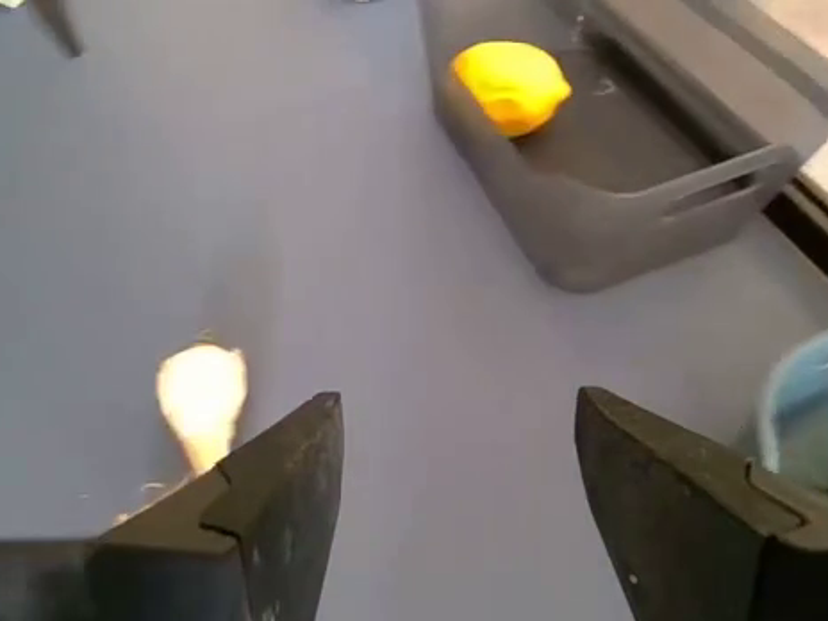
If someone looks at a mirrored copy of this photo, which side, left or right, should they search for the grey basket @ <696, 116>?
Left.
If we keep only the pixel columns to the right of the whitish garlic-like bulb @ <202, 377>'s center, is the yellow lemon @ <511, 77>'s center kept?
Yes.
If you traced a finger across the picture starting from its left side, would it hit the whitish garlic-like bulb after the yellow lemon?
No.
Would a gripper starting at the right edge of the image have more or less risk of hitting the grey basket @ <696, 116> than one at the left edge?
More.
